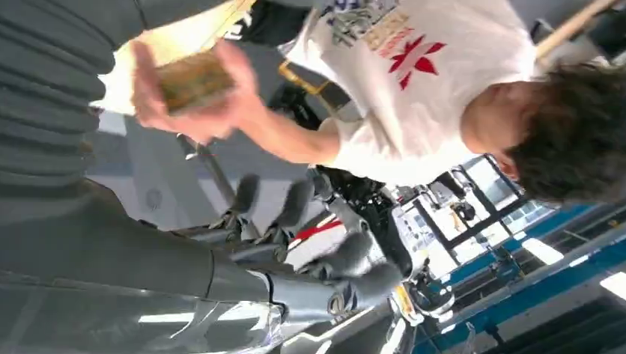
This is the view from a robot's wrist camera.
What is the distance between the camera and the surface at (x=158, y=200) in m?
1.37 meters
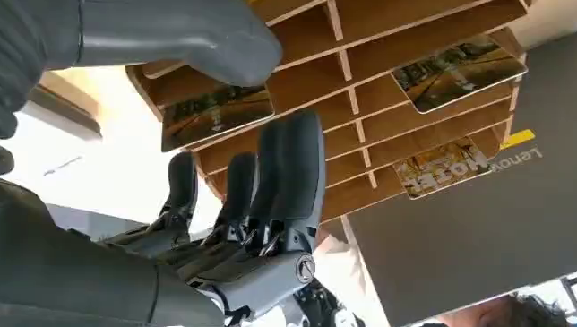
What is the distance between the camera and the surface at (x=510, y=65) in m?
0.19 meters
